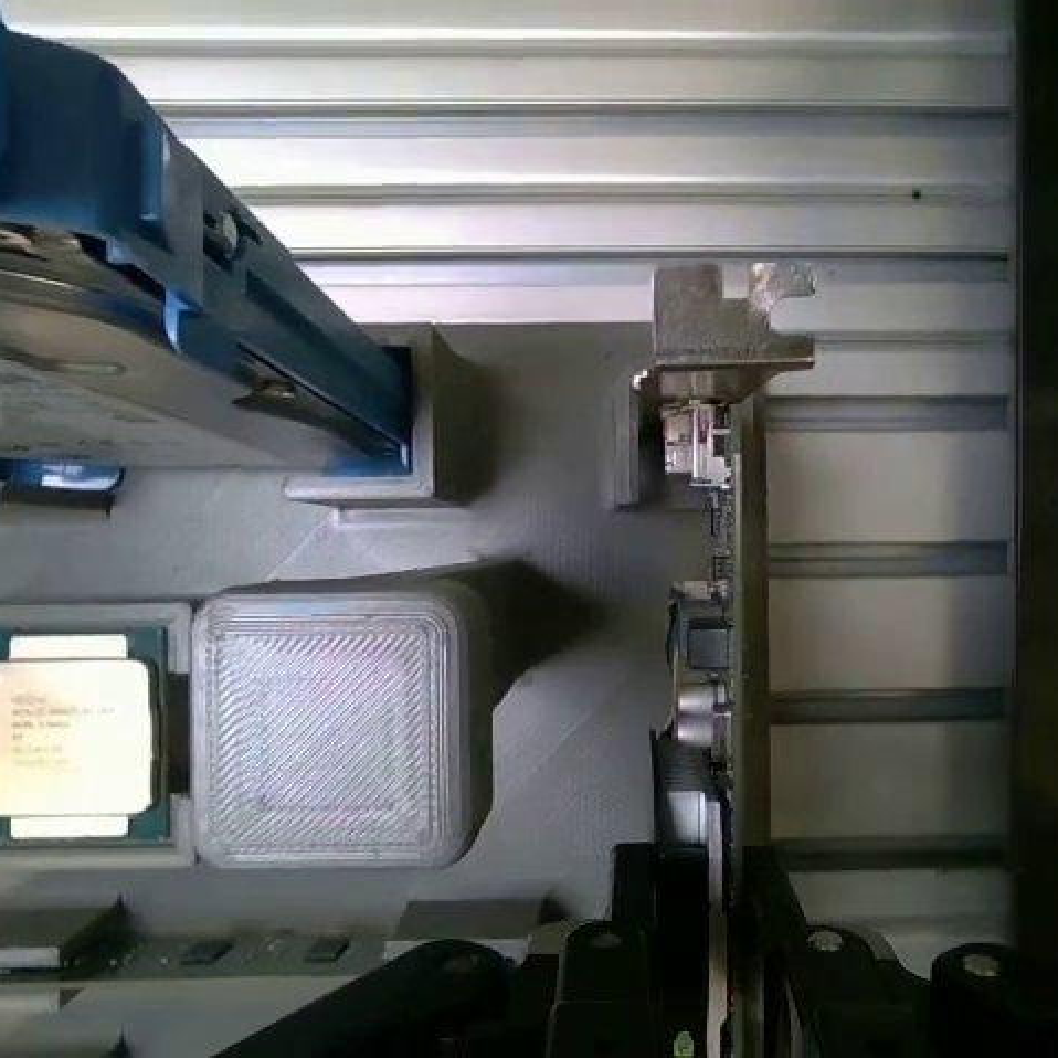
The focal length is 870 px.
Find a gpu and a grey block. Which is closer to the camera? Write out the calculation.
Gpu: at (723, 639), depth ~ 13.3 cm
Grey block: at (336, 723), depth ~ 8.2 cm
Compare the depths: 8.2 < 13.3
Answer: grey block
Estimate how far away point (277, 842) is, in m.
0.082
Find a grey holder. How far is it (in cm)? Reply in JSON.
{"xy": [564, 570], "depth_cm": 22.3}
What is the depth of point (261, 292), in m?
0.110
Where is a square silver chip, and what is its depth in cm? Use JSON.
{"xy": [67, 732], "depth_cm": 20.2}
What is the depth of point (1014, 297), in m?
0.225
